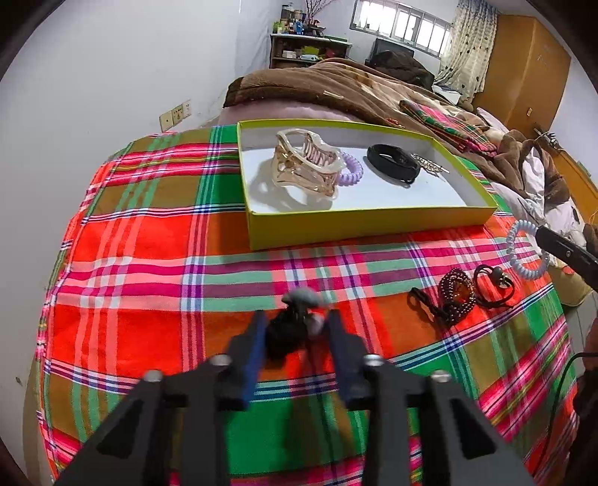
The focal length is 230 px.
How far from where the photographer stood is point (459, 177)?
0.781ft

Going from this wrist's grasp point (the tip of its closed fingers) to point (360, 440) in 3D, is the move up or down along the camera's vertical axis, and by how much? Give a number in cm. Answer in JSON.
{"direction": "down", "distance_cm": 6.3}

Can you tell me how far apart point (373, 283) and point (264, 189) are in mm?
117

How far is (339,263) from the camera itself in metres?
0.154

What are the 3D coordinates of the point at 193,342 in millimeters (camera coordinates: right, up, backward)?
(-56, -47, -112)

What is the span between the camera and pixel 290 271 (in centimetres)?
14.6

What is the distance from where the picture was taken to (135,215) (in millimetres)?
157

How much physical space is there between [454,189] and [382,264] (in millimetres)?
197

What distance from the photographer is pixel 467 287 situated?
5.60 inches

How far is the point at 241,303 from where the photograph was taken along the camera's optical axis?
5.09 inches

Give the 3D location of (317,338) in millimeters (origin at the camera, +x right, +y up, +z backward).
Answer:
(12, -46, -123)

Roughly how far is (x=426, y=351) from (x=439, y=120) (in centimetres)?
83.4

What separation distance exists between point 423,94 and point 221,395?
1.873 m

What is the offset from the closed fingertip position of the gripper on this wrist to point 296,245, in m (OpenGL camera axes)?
(0.001, 0.043, -0.028)

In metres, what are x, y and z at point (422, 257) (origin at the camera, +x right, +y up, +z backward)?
(0.103, 0.000, -0.167)

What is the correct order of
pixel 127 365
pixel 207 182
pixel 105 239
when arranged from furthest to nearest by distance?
pixel 207 182
pixel 105 239
pixel 127 365

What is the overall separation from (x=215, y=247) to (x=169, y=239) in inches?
1.46

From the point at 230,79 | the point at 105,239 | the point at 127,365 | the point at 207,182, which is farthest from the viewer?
the point at 230,79

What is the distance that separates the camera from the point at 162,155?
21.2cm

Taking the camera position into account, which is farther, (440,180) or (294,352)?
(440,180)

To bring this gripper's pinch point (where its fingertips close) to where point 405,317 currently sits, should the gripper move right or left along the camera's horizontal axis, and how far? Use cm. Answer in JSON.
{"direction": "right", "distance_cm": 7.3}

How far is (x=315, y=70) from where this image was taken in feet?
1.555

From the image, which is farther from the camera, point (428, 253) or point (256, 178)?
point (256, 178)

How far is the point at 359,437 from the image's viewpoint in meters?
0.092

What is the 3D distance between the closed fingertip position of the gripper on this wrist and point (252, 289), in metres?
0.030

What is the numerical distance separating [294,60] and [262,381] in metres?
2.394

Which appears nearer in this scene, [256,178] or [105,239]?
[105,239]
